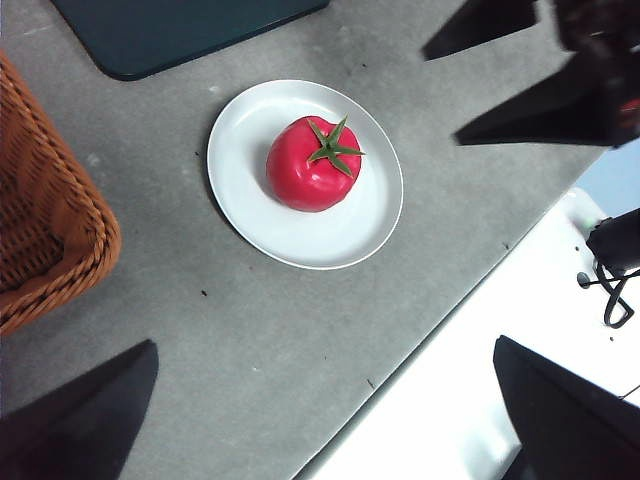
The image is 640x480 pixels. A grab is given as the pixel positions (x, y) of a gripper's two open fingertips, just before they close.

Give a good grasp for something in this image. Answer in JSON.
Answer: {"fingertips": [[291, 116], [330, 212]]}

